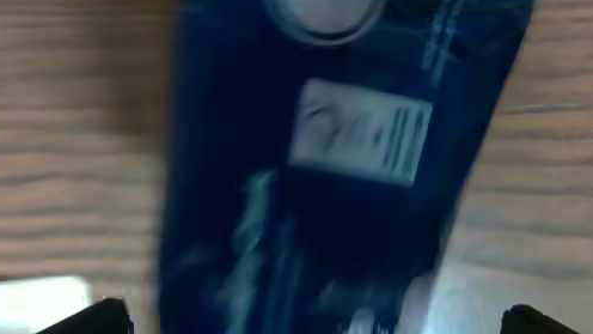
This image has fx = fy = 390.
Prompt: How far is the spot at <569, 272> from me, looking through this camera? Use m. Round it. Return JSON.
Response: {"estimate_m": 0.15}

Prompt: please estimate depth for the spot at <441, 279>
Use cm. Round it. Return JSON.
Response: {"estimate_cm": 15}

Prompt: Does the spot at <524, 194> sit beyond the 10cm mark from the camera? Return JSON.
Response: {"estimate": true}

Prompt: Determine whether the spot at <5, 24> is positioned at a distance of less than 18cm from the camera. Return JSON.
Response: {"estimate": true}

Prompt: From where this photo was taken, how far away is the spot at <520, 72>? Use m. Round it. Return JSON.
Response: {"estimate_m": 0.13}

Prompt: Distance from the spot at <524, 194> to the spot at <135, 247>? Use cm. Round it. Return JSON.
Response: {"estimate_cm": 15}

